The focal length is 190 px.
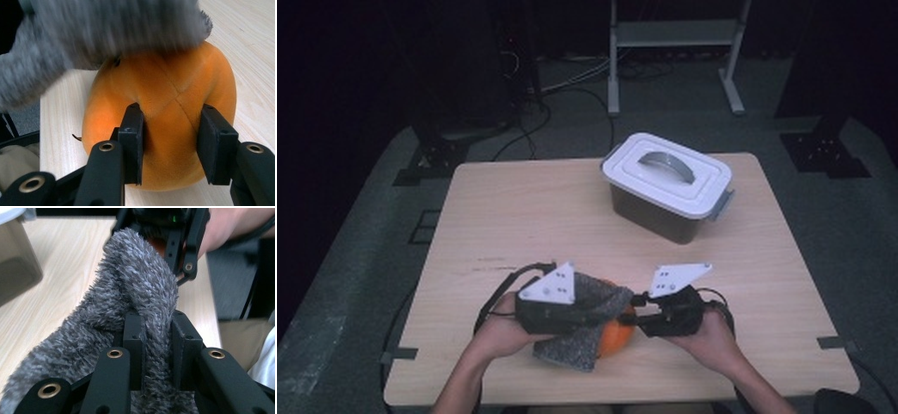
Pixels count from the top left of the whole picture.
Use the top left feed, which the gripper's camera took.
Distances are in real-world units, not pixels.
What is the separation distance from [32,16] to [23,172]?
25.5 centimetres

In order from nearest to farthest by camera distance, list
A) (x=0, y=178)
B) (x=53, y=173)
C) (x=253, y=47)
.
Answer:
(x=53, y=173)
(x=0, y=178)
(x=253, y=47)

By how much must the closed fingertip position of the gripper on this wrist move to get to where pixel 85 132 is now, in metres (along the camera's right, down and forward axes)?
(-0.049, 0.012, 0.008)

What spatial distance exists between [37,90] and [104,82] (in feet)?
0.114

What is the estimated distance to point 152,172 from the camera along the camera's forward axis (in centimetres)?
9.1

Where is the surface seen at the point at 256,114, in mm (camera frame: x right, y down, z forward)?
(139, 14, 208)

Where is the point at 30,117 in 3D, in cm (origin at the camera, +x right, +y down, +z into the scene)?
(-60.9, 8.1, 111.0)

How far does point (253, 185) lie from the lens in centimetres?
5.4

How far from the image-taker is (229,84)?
10.6cm

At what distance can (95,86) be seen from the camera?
11.7 cm

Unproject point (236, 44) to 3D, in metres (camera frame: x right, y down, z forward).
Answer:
(0.163, -0.095, 0.294)

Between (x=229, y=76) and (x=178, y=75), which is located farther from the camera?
(x=229, y=76)

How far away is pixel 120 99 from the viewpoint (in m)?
0.096

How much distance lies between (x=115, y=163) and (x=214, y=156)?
1.53 inches

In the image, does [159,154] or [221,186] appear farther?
[221,186]

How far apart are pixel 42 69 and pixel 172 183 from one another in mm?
85

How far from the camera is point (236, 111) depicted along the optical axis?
21.4 centimetres

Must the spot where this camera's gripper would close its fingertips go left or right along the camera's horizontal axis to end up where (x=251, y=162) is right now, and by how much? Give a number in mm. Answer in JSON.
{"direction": "right", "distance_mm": 20}

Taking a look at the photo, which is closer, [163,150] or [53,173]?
[163,150]

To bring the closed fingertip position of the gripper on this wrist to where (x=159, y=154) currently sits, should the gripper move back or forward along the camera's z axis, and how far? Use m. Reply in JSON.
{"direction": "back", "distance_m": 0.024}

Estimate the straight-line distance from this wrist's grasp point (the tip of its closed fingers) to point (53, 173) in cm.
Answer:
14.2

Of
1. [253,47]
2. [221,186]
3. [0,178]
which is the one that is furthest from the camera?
[253,47]

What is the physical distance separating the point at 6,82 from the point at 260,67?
0.292 meters

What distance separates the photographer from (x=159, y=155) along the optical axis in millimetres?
88

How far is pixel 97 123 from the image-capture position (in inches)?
4.11

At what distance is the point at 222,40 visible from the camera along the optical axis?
30.4 cm

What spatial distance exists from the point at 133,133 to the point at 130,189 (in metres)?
0.122
